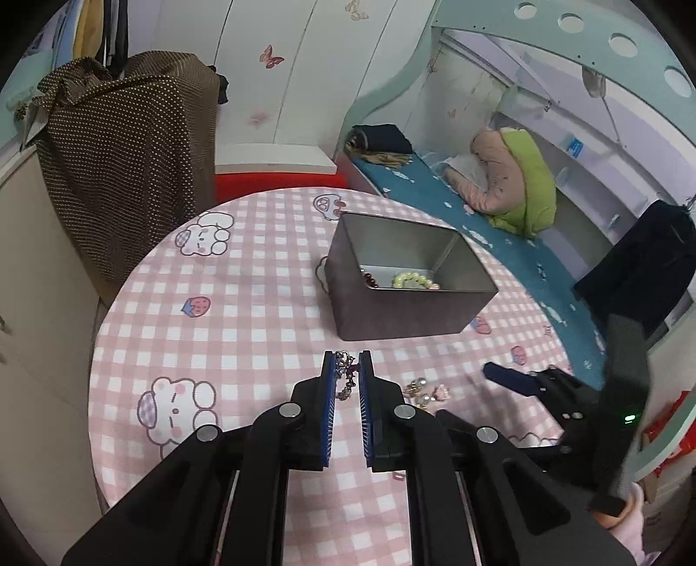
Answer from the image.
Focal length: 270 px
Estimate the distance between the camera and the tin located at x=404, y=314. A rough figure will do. Estimated at 22 cm.
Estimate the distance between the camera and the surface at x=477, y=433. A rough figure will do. Estimated at 6 cm.
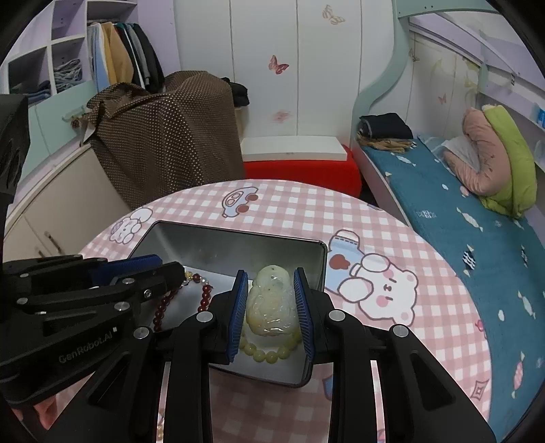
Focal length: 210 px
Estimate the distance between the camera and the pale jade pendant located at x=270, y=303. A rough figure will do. Estimated at 11 cm.
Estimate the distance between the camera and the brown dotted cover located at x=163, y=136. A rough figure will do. Estimated at 59 cm.
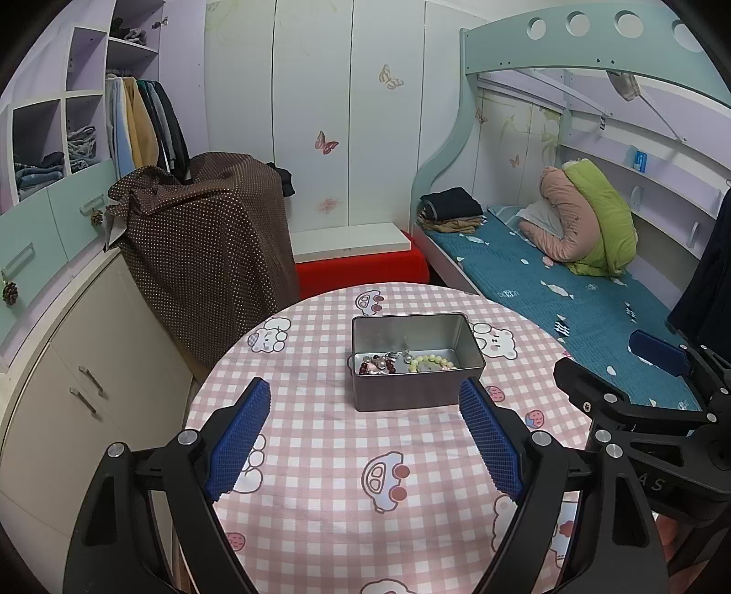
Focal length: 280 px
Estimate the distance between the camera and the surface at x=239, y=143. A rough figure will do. Estimated at 119 cm.
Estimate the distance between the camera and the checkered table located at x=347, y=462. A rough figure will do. Estimated at 26 cm.
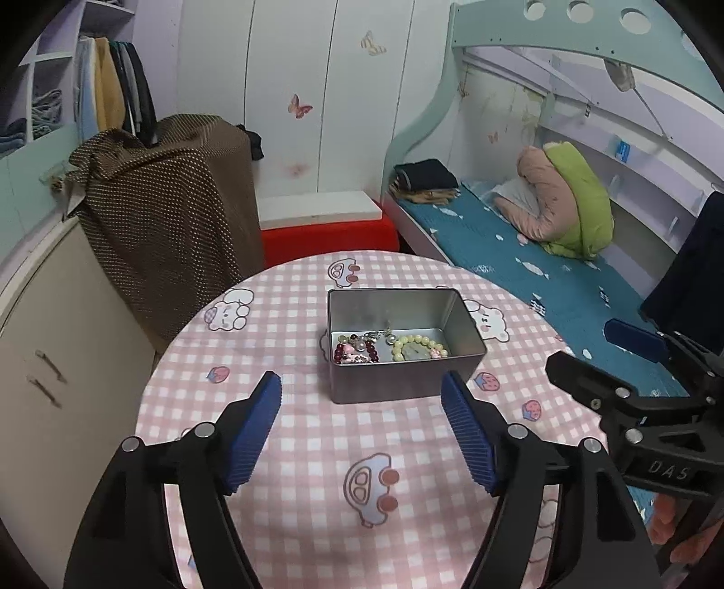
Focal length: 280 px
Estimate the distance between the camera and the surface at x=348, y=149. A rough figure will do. Estimated at 136 cm.
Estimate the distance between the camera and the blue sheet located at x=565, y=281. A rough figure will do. Estimated at 101 cm.
